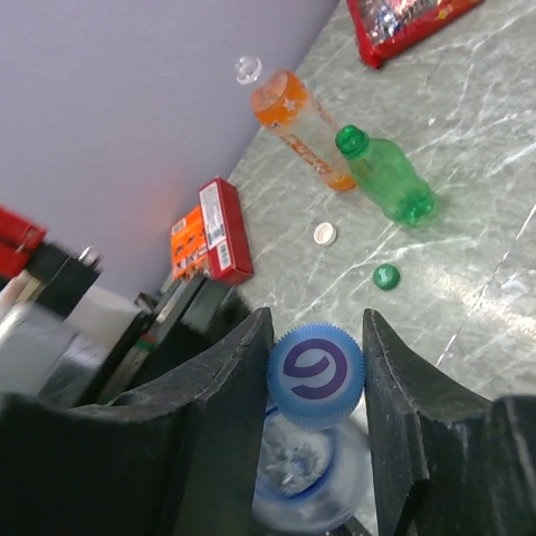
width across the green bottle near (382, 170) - 2.3 inches
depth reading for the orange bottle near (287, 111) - 18.6 inches
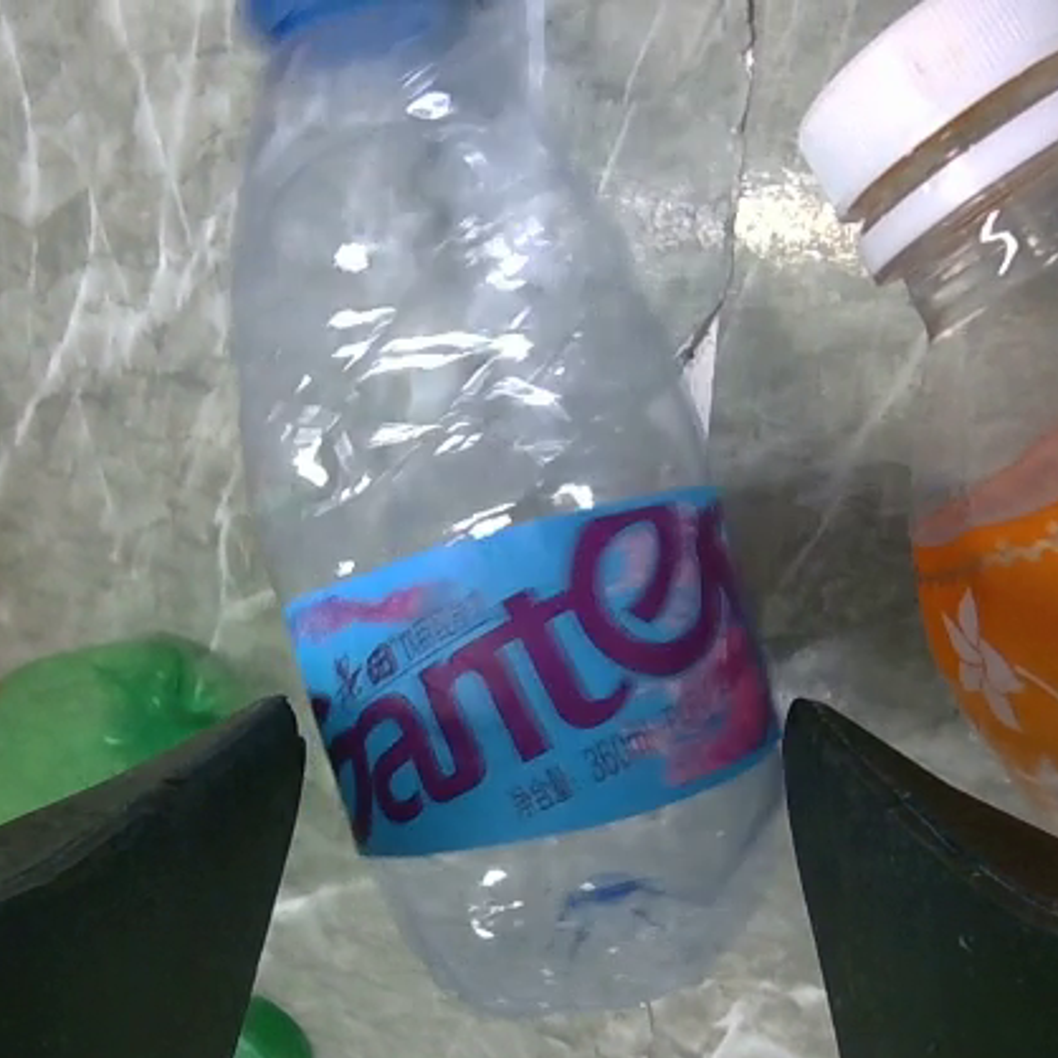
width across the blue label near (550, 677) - 1.6 inches
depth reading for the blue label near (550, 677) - 5.1 inches
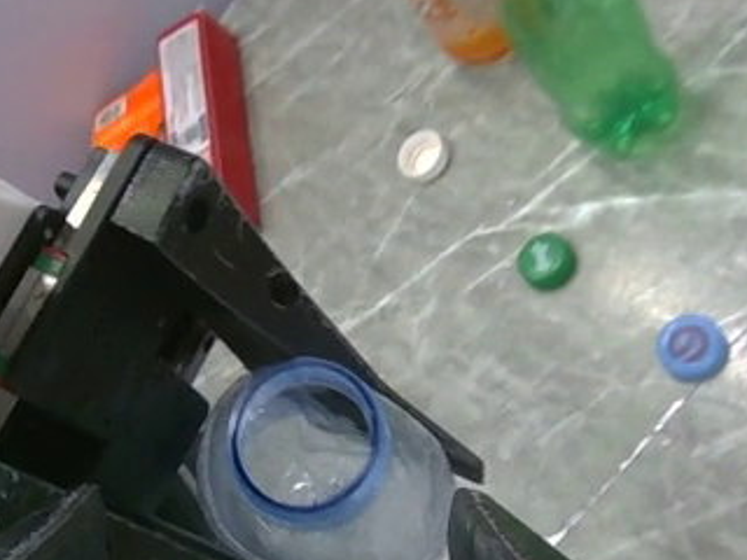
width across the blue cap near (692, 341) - 1.3 inches
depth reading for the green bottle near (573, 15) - 15.9 inches
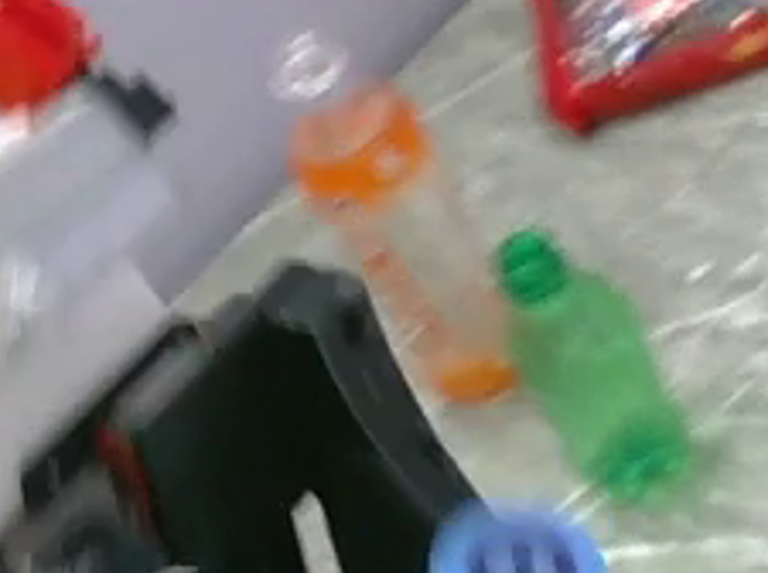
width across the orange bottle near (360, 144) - 2.2 inches
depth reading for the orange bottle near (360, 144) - 23.5 inches
